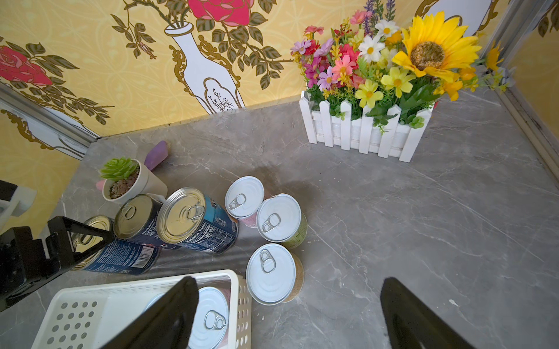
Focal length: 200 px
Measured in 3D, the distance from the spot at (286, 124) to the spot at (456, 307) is forty-three centimetres.
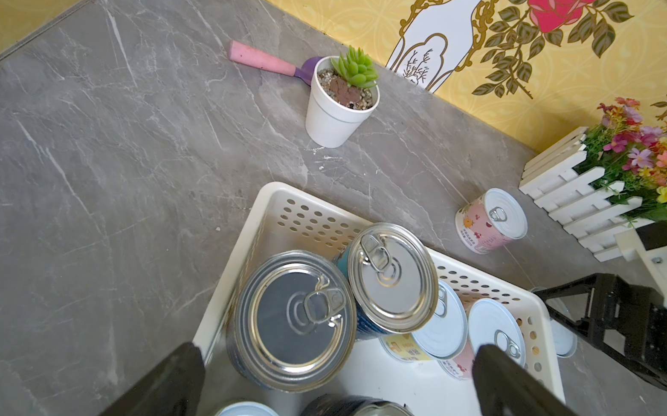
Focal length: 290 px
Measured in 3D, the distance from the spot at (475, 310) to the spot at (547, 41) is forty-nine centimetres.
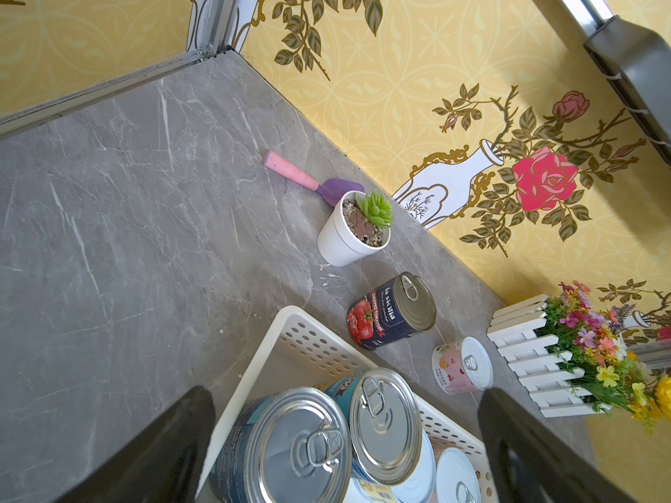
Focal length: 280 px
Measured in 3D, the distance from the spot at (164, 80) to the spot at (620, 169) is seventy-seven centimetres.
